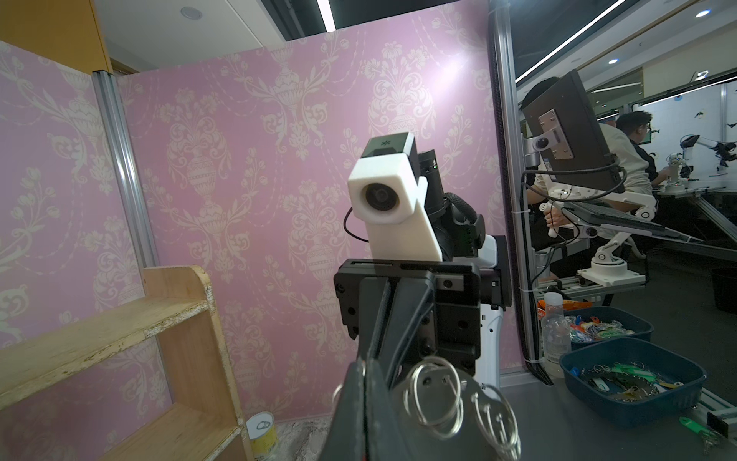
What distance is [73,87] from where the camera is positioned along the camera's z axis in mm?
596

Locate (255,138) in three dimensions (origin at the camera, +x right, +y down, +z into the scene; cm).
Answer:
(-29.3, -21.9, 68.8)

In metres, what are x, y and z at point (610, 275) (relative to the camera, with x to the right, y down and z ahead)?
(0.987, 0.184, 1.036)

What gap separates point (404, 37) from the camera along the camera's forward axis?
2.128 ft

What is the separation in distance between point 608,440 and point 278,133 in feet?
3.16

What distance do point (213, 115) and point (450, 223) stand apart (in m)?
0.69

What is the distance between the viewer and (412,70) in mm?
657

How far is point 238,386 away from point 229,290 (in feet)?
0.91

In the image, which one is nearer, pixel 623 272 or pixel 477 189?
pixel 477 189

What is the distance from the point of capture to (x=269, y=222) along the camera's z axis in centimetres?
71.6

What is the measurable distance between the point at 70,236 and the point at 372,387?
2.618 ft

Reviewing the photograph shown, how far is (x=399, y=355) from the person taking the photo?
0.431 feet

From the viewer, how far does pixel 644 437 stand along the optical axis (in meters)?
0.51

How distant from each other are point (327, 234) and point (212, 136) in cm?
39.1

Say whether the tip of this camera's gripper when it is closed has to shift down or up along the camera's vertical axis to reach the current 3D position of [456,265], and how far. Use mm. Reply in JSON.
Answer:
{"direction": "up", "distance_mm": 26}

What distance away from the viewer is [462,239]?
0.28 m

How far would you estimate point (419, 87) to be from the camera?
661 millimetres

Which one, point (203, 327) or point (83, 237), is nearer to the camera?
point (203, 327)

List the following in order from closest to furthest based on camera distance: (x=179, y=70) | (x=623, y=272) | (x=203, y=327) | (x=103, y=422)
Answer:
(x=203, y=327), (x=103, y=422), (x=179, y=70), (x=623, y=272)

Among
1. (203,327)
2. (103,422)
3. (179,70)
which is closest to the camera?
(203,327)

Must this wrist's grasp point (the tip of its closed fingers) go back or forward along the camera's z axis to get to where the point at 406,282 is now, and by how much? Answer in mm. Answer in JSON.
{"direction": "forward", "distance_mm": 67}

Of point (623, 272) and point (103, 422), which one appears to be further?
point (623, 272)

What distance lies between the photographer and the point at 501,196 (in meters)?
0.69

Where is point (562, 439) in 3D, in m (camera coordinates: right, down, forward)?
(0.407, 0.410, 0.531)

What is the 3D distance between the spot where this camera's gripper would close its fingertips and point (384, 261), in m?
0.10

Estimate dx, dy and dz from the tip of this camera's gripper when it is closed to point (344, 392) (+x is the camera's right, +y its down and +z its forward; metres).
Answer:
(-0.006, -0.005, -0.017)

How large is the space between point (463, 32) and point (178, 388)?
98.2 cm
